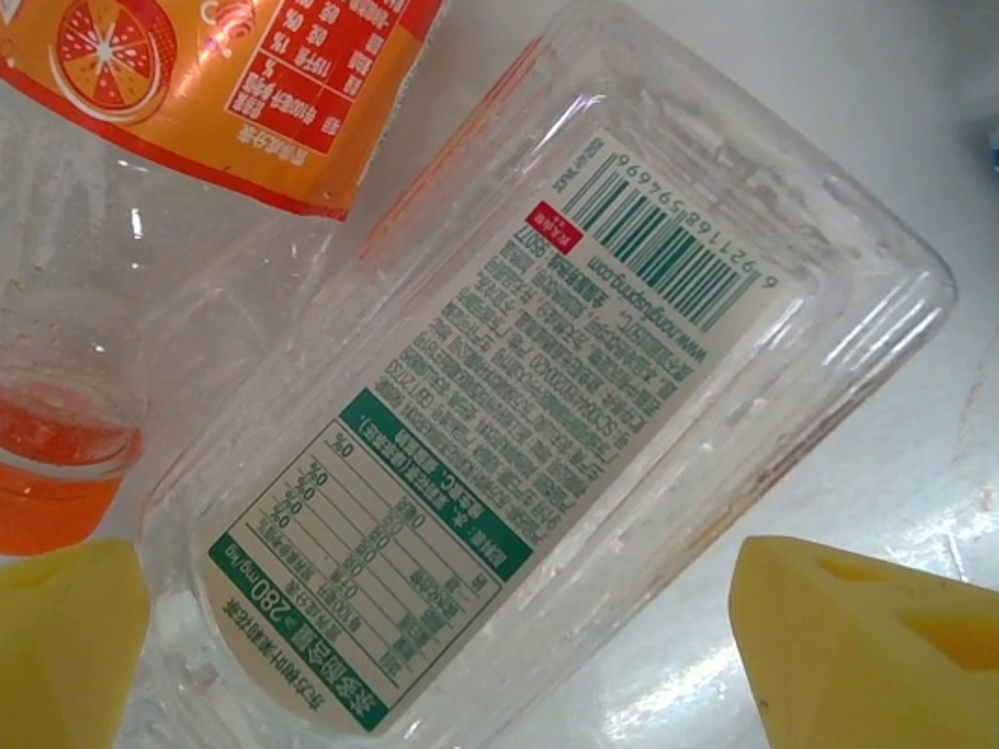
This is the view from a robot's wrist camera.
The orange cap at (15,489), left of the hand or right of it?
left
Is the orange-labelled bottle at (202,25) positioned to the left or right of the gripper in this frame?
left
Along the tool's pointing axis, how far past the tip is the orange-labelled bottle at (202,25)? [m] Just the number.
0.018
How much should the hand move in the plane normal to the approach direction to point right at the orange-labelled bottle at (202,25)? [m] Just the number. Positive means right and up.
(-0.027, 0.065)
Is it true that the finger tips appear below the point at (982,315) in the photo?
Yes
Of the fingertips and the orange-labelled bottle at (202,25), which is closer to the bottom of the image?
The fingertips
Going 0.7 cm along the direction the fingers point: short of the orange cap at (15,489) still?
Yes
